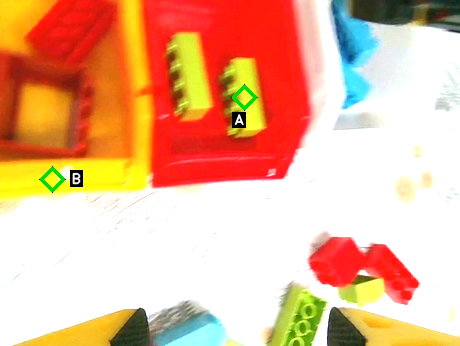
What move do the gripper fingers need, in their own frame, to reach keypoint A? Right by 8 millimeters; up by 30 millimeters; forward by 223 millimeters.
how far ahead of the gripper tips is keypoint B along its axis ~134 millimeters.
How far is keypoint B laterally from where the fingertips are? Left by 123 millimeters.
